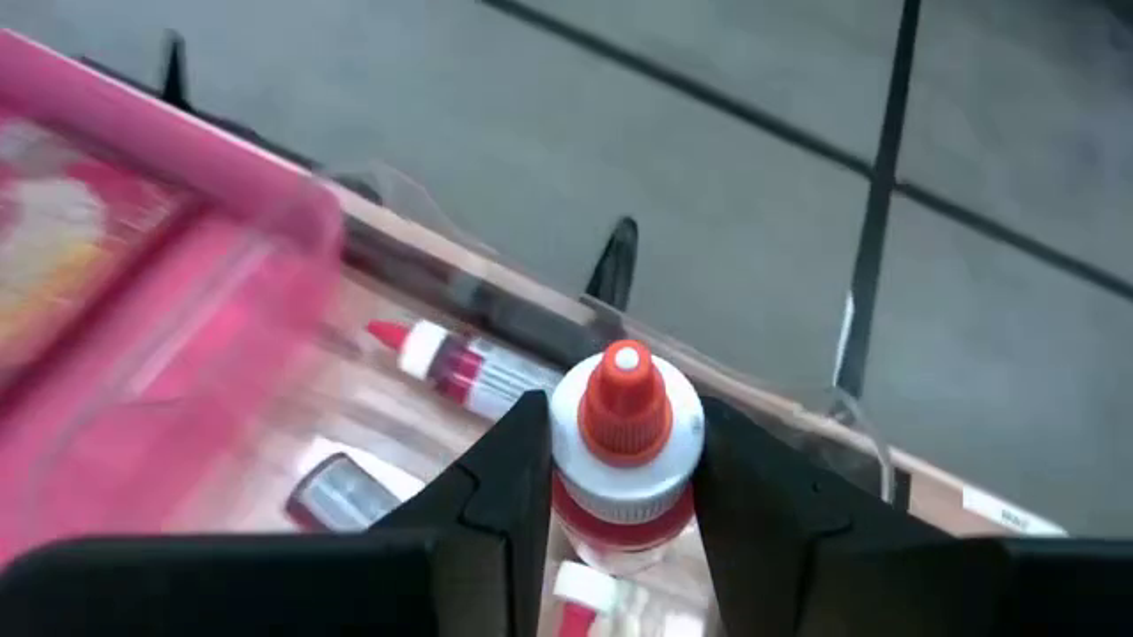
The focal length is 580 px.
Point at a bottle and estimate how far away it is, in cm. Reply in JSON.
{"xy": [478, 372], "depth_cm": 27.3}
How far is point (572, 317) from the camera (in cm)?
31.1
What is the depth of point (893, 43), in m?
2.125
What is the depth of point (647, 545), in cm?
10.2
